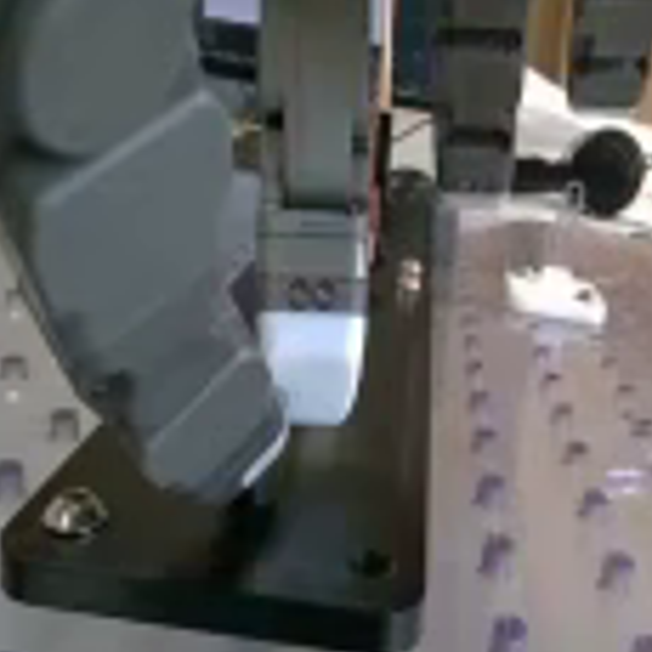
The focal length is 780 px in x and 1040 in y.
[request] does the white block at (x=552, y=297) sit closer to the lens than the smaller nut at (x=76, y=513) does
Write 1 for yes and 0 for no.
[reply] 0
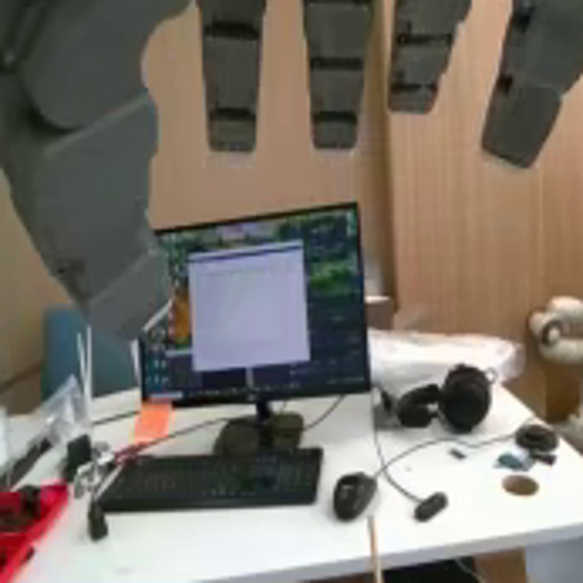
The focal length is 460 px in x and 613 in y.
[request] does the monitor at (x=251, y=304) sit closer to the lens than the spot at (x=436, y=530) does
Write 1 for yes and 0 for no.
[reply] 0
